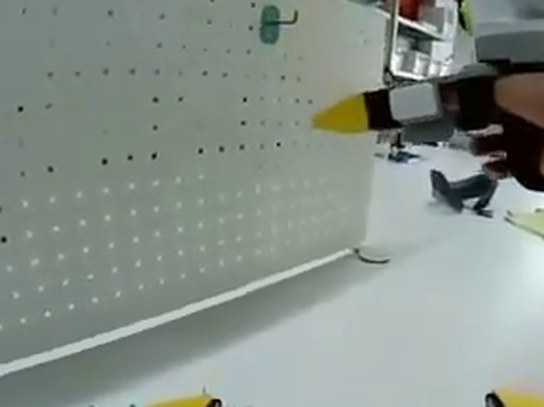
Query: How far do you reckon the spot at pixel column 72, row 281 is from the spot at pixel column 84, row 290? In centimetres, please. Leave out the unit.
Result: 1.6
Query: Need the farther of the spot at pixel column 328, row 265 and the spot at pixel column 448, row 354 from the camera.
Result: spot at pixel column 328, row 265
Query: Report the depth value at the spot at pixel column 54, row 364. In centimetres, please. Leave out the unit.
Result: 32.7
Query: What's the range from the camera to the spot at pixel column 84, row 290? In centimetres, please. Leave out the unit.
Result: 35.0
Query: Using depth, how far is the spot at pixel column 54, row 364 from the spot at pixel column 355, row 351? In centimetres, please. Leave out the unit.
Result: 30.2
